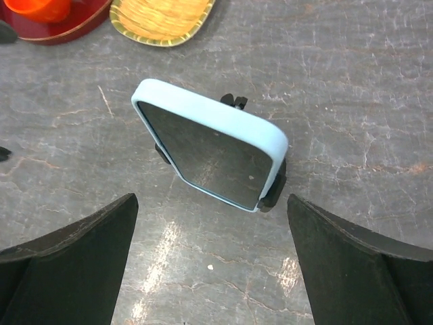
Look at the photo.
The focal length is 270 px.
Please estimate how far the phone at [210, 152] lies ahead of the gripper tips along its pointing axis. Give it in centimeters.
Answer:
1.4 centimeters.
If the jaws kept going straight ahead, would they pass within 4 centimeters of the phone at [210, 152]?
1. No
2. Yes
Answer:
2.
